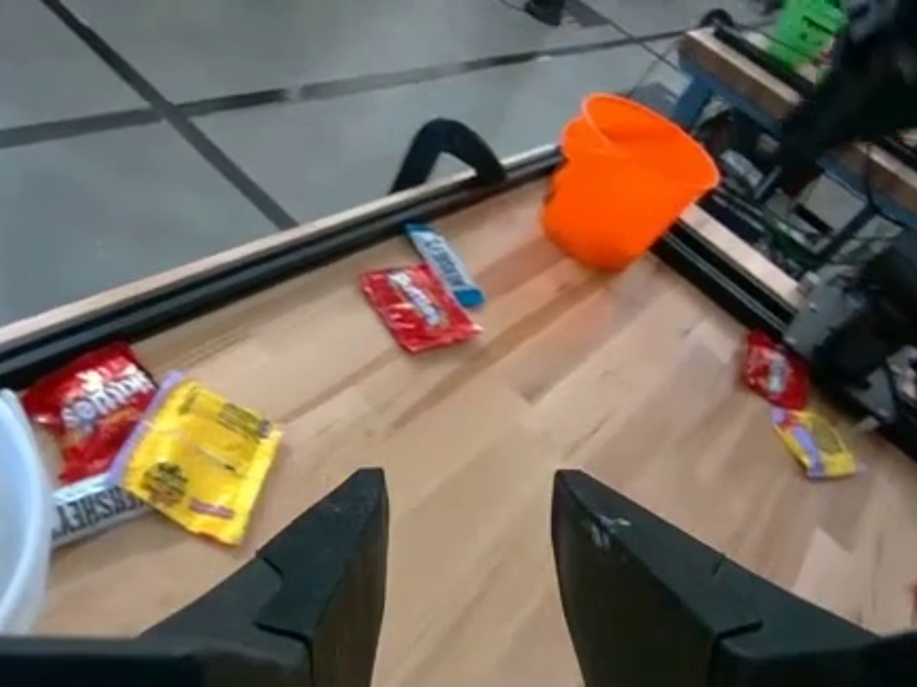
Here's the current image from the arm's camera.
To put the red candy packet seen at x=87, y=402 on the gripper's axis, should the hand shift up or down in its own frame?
down
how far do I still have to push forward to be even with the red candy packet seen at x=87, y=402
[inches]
9.3
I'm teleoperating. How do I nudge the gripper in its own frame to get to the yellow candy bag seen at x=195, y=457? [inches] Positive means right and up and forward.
-5.0, -4.1, 9.1
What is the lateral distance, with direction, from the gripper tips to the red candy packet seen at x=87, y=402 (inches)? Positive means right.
-7.2
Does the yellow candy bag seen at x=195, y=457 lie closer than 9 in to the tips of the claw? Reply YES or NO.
NO
